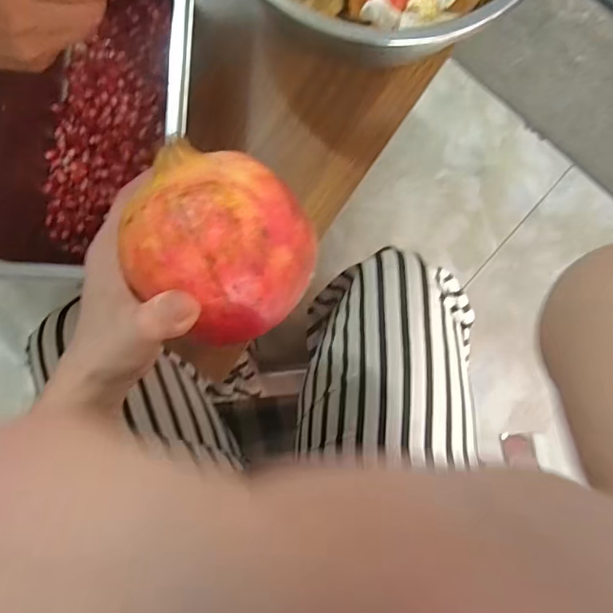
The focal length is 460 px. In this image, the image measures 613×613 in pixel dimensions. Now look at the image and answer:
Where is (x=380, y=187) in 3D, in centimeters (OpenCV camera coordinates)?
(14.4, -23.1, 88.5)

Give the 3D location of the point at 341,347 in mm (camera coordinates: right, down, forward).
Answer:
(37, 42, 484)

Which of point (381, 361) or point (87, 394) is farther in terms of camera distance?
point (381, 361)

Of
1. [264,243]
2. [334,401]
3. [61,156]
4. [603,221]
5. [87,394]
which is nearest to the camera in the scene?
[264,243]

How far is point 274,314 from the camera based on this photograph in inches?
9.16

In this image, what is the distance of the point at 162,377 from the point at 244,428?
162 mm

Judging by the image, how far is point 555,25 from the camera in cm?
88.9

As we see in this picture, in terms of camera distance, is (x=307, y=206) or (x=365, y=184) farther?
(x=365, y=184)

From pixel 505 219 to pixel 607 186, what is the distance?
0.215 meters

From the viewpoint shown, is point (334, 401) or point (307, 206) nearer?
point (307, 206)

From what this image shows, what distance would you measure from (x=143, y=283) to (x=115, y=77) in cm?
29.8

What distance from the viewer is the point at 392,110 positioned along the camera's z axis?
1.408 feet

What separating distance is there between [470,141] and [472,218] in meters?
0.153

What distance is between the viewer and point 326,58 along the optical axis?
429 millimetres

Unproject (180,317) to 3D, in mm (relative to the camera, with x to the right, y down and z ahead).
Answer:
(-56, 5, 209)

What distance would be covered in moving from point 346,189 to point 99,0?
0.784 ft

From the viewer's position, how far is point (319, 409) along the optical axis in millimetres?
496

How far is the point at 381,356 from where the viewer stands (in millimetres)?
456

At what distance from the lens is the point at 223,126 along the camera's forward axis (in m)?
0.430

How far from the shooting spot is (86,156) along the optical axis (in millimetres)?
414

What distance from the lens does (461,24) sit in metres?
0.331

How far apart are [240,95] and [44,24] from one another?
0.591ft

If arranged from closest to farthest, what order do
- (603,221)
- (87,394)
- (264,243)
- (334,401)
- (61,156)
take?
(264,243)
(87,394)
(61,156)
(334,401)
(603,221)
